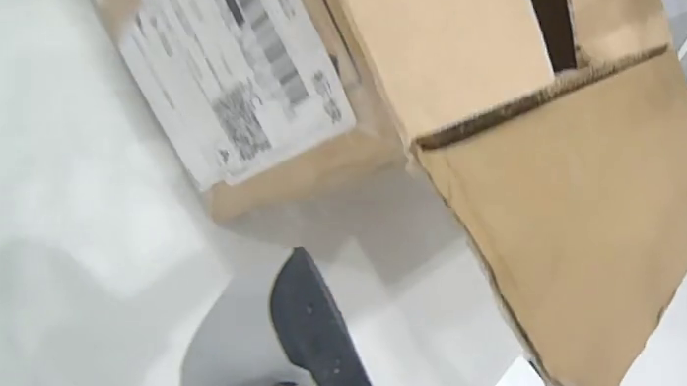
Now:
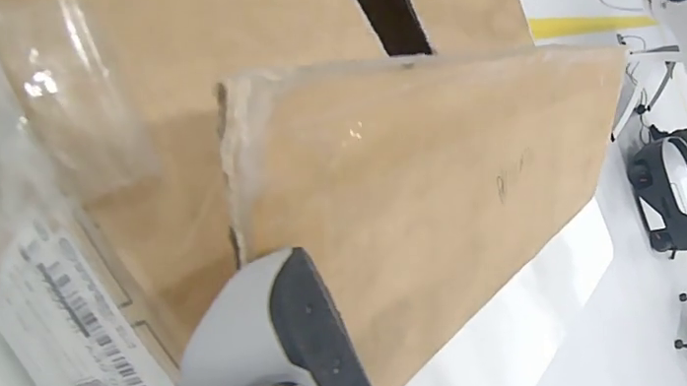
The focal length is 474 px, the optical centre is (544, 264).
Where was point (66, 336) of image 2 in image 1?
[216, 35]
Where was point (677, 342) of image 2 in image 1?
out of view
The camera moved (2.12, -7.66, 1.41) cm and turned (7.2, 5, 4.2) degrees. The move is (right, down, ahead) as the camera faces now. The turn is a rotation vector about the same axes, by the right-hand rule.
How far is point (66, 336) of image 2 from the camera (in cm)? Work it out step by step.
Match in image 1: (216, 35)
Lens distortion: too large to triangulate
Depth by eye: about 14.8 cm
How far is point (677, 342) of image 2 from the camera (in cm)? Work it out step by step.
Match in image 1: out of view, so can't triangulate
Depth by eye: about 308.2 cm
